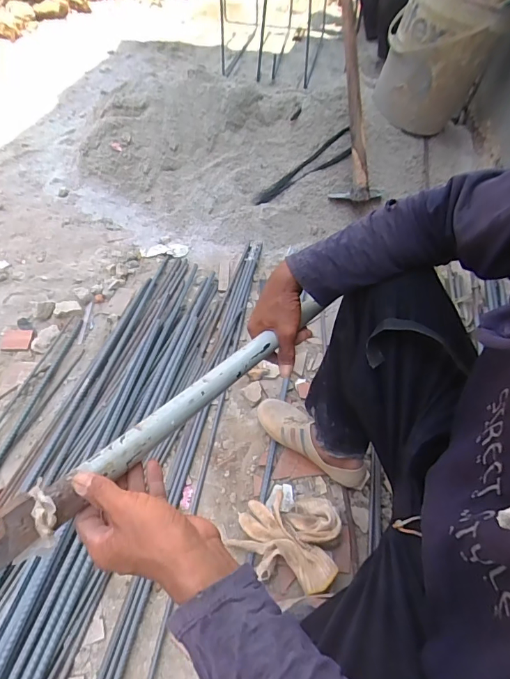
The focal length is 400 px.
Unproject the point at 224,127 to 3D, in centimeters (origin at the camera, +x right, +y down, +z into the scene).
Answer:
(-10.9, -75.8, 141.4)

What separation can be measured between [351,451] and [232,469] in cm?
24.5

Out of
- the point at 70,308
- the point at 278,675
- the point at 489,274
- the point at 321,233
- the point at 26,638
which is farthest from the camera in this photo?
the point at 321,233

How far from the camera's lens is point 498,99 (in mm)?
1463

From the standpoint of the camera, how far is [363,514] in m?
0.770

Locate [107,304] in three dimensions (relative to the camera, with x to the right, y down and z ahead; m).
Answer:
(-0.415, -0.098, 1.119)

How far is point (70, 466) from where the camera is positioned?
78.7 centimetres

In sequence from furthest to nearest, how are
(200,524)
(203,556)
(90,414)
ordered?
(90,414) > (200,524) > (203,556)

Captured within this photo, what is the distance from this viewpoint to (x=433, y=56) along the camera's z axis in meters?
1.334

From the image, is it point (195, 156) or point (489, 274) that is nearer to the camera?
point (489, 274)

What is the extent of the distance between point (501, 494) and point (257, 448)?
0.611 meters

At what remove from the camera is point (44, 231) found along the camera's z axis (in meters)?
1.271

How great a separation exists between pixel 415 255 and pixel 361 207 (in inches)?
37.18

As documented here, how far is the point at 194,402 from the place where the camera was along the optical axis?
435 millimetres

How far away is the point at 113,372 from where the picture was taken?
0.960m

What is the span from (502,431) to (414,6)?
1.600 m

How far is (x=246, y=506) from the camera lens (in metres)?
0.774

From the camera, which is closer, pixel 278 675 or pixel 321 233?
pixel 278 675

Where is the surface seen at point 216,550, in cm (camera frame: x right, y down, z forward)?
(-3.0, 16.0, 30.8)

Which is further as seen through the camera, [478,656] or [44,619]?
[44,619]

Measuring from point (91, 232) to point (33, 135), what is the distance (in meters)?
0.849

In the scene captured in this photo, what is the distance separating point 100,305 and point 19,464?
0.464 meters

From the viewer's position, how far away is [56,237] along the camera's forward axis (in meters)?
1.251
